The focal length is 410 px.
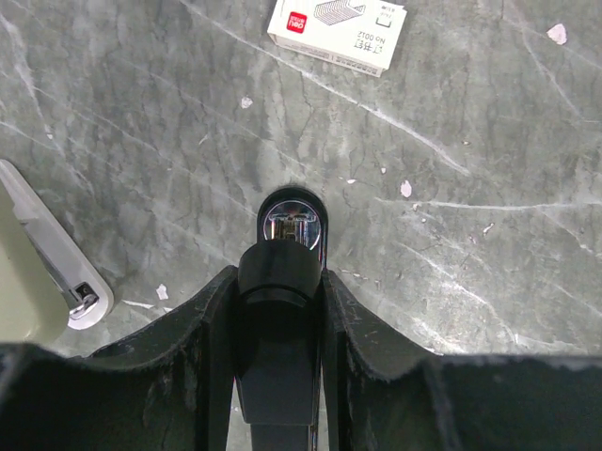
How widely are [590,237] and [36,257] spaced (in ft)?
0.897

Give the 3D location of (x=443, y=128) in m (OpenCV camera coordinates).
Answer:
(0.073, -0.050, 0.209)

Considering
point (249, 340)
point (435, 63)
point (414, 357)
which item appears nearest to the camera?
point (414, 357)

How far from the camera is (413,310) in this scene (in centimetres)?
21.5

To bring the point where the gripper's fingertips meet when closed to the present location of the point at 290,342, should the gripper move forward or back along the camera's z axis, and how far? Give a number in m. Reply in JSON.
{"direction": "back", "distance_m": 0.030}

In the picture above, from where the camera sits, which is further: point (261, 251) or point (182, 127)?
point (182, 127)

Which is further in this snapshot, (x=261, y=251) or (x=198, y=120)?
(x=198, y=120)

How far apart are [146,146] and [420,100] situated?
0.481ft

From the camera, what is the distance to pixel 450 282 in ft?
0.699

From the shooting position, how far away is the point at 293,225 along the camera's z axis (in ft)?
0.658

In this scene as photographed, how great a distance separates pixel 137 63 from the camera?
216 millimetres

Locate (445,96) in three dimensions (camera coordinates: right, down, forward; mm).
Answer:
(74, -66, 208)

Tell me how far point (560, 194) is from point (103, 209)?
24.1 cm

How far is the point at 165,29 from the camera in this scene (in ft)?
0.701

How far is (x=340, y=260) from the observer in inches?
8.49

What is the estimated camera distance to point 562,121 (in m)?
0.205

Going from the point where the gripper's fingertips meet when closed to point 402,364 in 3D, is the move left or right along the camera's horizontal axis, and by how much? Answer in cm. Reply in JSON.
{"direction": "right", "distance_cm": 2.4}

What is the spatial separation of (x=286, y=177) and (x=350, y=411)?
14.6 centimetres

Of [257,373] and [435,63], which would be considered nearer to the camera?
[257,373]

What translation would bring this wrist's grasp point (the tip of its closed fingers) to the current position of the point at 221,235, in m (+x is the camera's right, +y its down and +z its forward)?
(-0.036, -0.013, 0.069)

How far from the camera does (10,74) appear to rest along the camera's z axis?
220 millimetres

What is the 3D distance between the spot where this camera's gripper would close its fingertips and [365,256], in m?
0.077

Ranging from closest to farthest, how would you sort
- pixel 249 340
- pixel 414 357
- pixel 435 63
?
1. pixel 414 357
2. pixel 249 340
3. pixel 435 63

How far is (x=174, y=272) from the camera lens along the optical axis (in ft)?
0.725

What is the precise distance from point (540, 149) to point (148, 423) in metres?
0.217

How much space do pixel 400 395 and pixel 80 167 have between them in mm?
224

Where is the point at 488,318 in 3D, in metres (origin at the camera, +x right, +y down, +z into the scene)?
(0.099, 0.049, 0.213)
